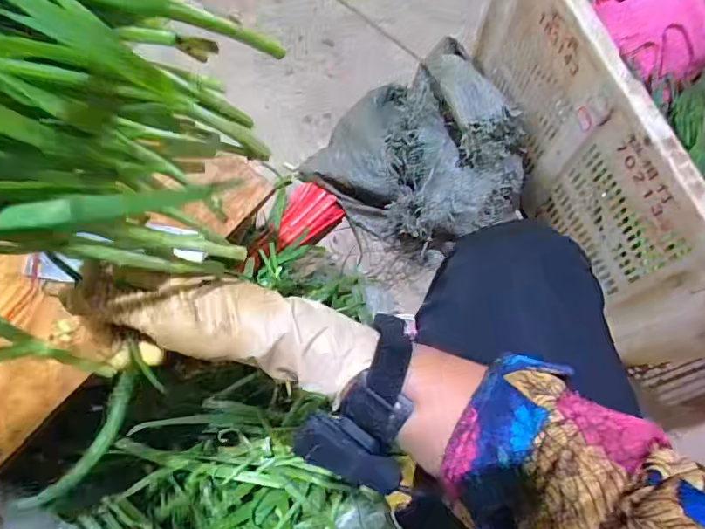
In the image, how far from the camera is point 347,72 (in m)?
1.02

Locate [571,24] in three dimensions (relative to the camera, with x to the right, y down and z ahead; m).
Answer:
(0.266, -0.293, 0.612)

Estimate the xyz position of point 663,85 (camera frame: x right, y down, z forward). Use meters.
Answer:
(0.504, -0.290, 0.820)

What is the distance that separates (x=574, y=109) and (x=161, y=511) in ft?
2.35

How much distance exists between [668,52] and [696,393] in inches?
24.76

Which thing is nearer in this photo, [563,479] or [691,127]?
[563,479]

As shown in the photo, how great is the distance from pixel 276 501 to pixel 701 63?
97.3 centimetres

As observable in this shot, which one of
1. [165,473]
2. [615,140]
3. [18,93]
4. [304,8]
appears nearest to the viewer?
[18,93]

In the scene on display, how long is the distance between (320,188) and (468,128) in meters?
0.27

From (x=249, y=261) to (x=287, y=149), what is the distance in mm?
318

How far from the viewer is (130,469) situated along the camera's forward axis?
1.949ft

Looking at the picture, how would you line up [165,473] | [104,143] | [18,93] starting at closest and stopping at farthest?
[18,93] → [104,143] → [165,473]

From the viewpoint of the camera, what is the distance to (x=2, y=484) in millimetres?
596

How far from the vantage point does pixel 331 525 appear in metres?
0.55

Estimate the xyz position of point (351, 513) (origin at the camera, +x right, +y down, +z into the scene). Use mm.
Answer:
(-2, 277, 550)

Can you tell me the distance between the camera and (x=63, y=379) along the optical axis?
1.844 feet

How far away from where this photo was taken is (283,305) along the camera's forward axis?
0.30m

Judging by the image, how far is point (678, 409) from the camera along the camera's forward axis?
1.02 meters

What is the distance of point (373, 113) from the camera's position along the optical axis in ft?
3.00

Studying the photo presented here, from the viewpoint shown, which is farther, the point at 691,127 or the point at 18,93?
the point at 691,127

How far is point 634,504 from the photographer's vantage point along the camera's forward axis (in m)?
0.23

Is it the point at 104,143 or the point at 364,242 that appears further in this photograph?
the point at 364,242

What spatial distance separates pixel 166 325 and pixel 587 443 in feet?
0.76
